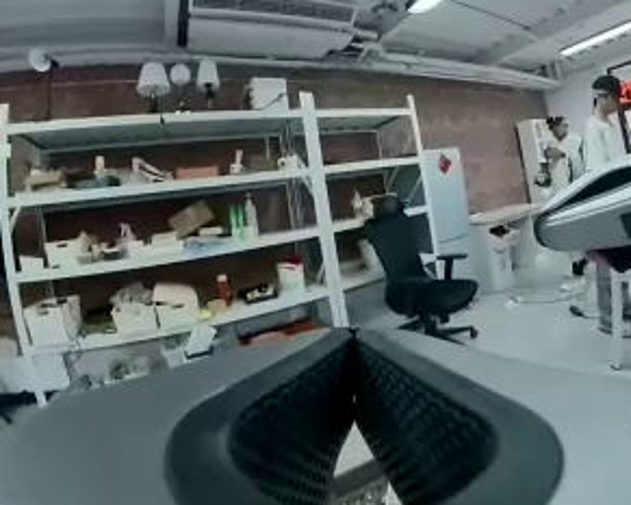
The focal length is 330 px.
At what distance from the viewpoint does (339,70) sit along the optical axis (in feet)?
9.502

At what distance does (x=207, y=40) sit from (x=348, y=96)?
146.5cm

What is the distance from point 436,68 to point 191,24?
2.550 metres

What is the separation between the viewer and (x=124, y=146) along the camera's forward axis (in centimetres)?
224.1

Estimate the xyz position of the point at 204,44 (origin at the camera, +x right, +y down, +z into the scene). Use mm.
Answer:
(-917, -1566, 2159)

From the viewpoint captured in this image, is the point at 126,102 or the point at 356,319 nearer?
the point at 126,102

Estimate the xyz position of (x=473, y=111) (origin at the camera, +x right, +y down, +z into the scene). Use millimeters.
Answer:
(2082, -1792, 3671)

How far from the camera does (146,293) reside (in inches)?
82.75

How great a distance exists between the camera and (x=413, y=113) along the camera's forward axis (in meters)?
2.470

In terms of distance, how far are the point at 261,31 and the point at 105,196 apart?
1580 mm

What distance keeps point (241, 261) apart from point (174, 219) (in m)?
0.673

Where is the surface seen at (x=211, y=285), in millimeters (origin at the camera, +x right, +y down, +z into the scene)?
(-812, 269, 2596)

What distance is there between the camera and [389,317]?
278.3 cm

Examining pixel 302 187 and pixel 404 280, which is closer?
pixel 404 280

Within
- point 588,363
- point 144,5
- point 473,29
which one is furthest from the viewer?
point 473,29

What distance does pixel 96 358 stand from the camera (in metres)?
2.268

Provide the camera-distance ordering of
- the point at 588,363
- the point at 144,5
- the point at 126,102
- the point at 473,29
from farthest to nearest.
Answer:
the point at 473,29 > the point at 126,102 > the point at 144,5 > the point at 588,363

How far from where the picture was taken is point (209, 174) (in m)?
1.979

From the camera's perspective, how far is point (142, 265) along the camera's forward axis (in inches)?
73.54

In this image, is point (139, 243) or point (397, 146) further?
point (397, 146)

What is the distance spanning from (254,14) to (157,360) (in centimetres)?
261.2

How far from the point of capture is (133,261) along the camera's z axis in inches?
72.78

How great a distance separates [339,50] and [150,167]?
6.572ft
